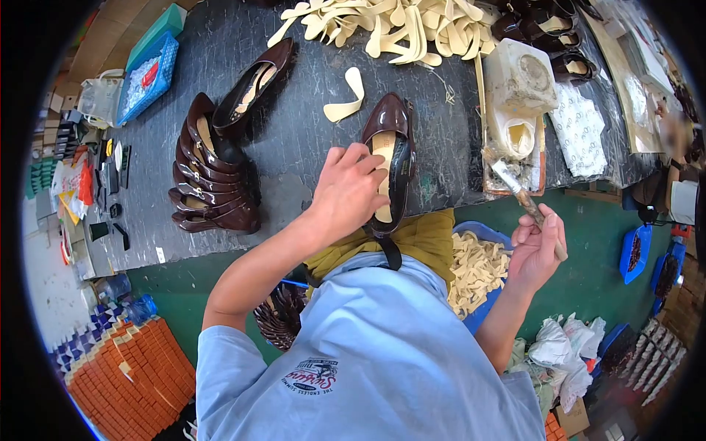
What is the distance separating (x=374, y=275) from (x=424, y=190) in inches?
6.99

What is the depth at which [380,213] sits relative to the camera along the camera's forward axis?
39.3 cm

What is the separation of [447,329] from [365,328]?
0.129m

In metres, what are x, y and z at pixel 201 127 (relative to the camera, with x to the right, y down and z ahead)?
(-0.364, -0.202, 0.361)

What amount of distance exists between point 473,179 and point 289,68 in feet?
1.414

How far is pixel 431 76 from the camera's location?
1.152 ft

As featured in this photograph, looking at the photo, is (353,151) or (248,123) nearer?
(353,151)

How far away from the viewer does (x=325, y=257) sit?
51.6 cm

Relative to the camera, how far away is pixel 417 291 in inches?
14.79

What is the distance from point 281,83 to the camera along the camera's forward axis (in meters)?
0.375

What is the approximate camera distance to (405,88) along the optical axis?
0.362 metres

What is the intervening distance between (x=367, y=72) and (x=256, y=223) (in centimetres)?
36.9

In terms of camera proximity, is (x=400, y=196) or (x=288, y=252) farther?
(x=400, y=196)

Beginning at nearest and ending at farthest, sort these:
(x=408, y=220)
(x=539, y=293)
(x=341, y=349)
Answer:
1. (x=341, y=349)
2. (x=408, y=220)
3. (x=539, y=293)

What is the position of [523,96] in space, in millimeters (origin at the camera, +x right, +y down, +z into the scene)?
(231, -185, 241)

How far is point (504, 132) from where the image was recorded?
32.4 cm

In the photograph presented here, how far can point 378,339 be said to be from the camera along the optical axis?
287mm

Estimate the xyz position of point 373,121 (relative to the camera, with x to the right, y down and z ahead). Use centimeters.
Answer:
(0.8, -17.0, 36.1)

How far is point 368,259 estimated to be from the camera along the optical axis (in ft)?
1.552

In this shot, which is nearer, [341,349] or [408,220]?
[341,349]

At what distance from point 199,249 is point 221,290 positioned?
0.990 ft

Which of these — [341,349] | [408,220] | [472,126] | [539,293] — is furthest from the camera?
[539,293]

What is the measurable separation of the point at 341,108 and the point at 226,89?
0.980 feet
